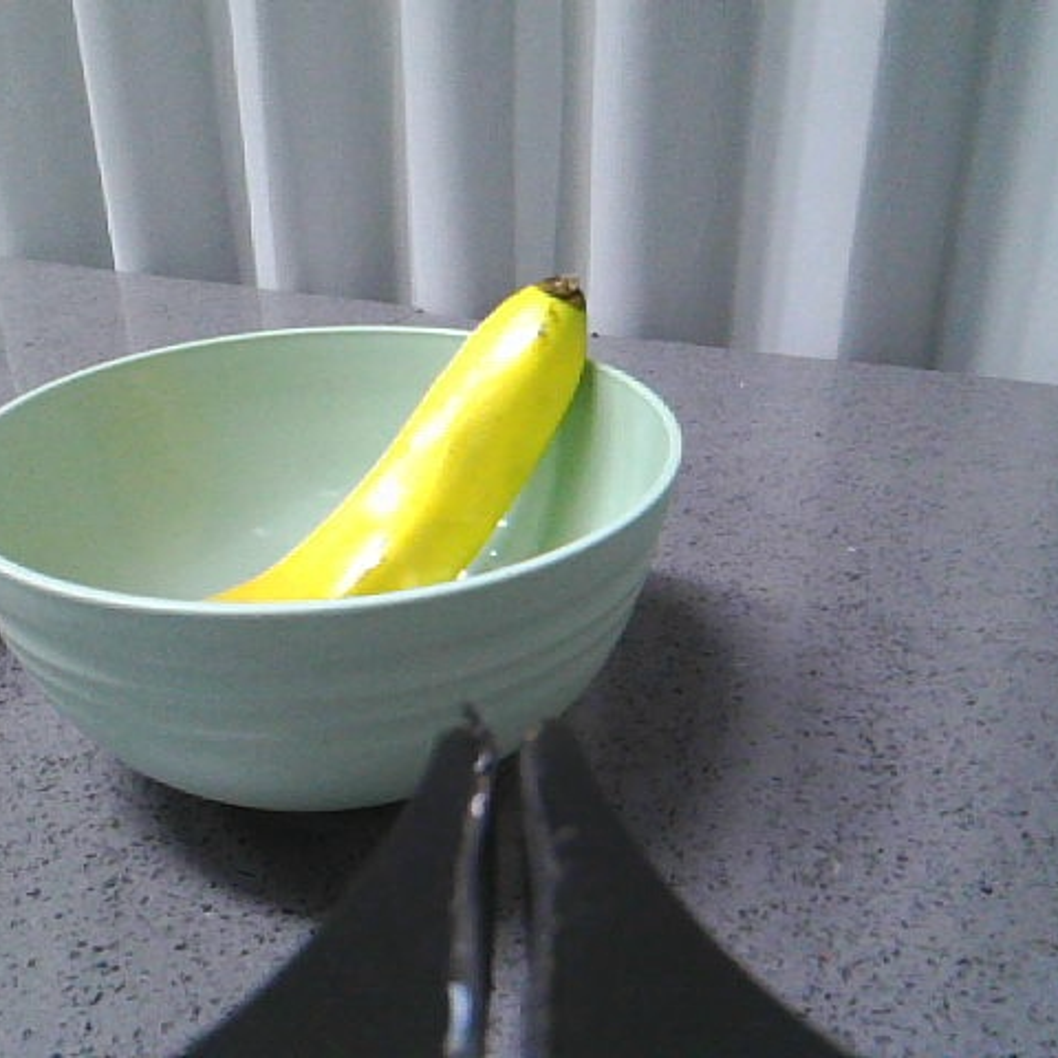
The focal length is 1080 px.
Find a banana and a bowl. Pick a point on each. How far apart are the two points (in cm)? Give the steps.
Banana: at (413, 523), depth ~ 32.5 cm
Bowl: at (155, 474), depth ~ 36.7 cm
Offset across the image ~ 9.2 cm
Depth offset = 36.7 - 32.5 = 4.2 cm
Distance = sqrt(offset across the image**2 + depth offset**2) = sqrt(9.2**2 + 4.2**2) = 10.1 cm
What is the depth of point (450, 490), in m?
0.329
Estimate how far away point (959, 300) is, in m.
0.639
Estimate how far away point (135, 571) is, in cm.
35.6
